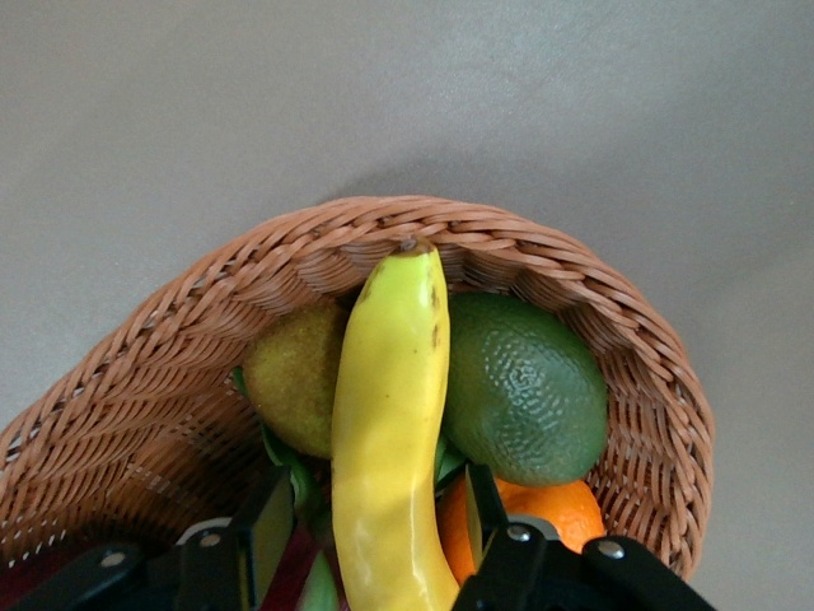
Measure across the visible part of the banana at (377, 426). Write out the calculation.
Physical size ~ 3.5 cm
Endpoints: (332, 428), (438, 424)
Size in the image = sqrt((438 - 332)**2 + (428 - 424)**2) = 106 px
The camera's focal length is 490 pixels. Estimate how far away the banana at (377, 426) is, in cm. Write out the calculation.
Depth = focal length * physical size / size in the image = 490 * 3.5 / 106 = 16.2 cm
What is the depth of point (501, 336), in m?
0.17
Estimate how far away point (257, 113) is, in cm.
22.0
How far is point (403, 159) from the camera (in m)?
0.23
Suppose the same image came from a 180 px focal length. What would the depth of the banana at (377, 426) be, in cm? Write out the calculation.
Depth = focal length * physical size / size in the image = 180 * 3.5 / 106 = 5.9 cm
